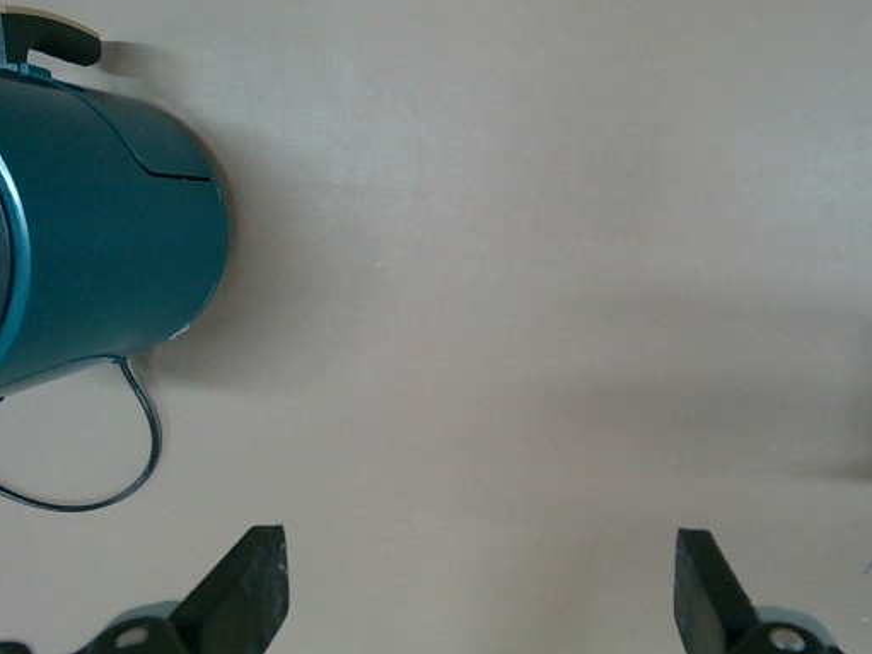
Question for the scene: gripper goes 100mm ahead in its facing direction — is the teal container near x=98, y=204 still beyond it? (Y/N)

Y

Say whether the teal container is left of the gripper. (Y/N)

Y

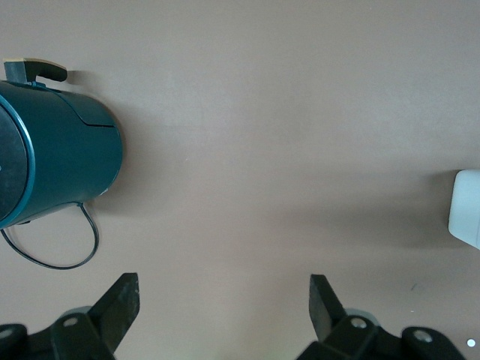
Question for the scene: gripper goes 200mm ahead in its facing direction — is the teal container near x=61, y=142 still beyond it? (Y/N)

Y

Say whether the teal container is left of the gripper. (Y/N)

Y

